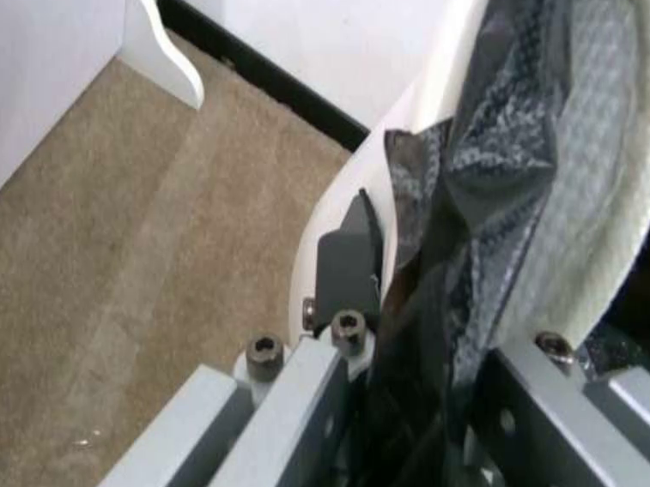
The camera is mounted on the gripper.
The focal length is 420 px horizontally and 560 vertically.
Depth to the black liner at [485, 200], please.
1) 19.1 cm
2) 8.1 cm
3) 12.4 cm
2
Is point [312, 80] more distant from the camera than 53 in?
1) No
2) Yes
1
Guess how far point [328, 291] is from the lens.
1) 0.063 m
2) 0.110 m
2
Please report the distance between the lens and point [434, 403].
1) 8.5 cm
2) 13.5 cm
1
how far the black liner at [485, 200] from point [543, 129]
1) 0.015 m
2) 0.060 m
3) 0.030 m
1
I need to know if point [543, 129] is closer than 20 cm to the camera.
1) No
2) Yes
2
